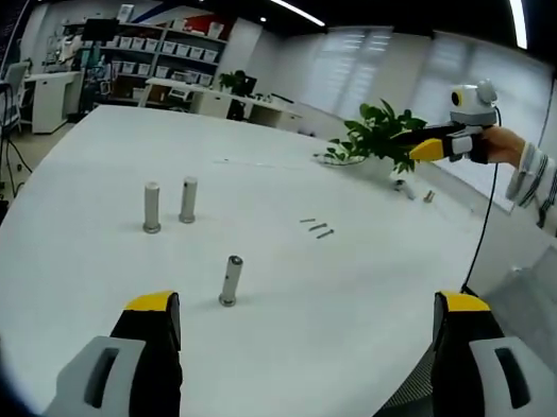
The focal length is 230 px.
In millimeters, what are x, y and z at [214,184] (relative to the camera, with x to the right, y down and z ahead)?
(-130, -48, 441)

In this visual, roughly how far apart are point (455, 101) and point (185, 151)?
59.8 centimetres

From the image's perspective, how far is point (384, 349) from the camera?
0.208 m

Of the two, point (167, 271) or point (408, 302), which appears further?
point (408, 302)

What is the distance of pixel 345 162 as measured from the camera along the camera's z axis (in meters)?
0.907

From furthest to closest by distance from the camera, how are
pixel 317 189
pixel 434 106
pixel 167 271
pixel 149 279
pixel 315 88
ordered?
pixel 315 88, pixel 434 106, pixel 317 189, pixel 167 271, pixel 149 279

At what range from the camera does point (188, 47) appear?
3555 millimetres

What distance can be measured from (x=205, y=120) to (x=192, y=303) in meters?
0.915

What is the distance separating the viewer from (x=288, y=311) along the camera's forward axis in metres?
0.235

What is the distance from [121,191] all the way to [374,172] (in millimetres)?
895

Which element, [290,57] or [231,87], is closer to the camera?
[231,87]

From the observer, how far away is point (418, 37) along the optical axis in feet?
6.433

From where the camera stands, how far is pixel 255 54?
14.612ft

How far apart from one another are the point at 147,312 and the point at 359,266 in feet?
1.097

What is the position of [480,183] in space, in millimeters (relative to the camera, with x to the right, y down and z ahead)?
(2065, -240, 1612)

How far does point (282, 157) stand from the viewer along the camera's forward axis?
0.768 m

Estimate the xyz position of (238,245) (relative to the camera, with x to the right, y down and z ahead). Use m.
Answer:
(-0.056, 0.052, 0.310)

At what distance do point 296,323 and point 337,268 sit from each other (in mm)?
132

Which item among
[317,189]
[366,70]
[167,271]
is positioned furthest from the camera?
[366,70]

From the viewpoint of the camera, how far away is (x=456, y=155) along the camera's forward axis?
0.233 metres

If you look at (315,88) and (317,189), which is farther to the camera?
(315,88)

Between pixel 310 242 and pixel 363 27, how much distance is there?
13.538 feet

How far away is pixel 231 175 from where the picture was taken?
50.1cm
